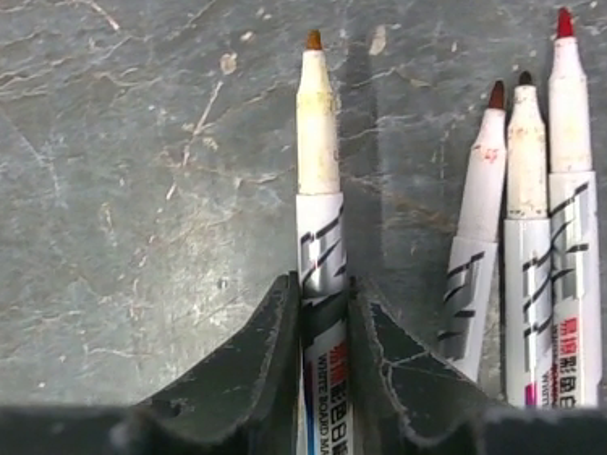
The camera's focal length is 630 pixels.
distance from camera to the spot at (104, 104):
6.3 inches
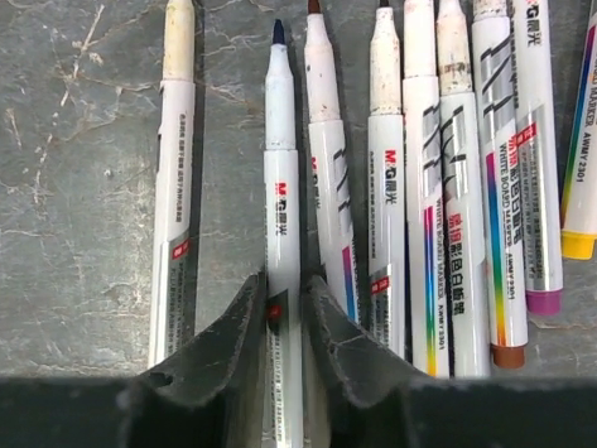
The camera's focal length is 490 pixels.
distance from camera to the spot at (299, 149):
5.8 inches
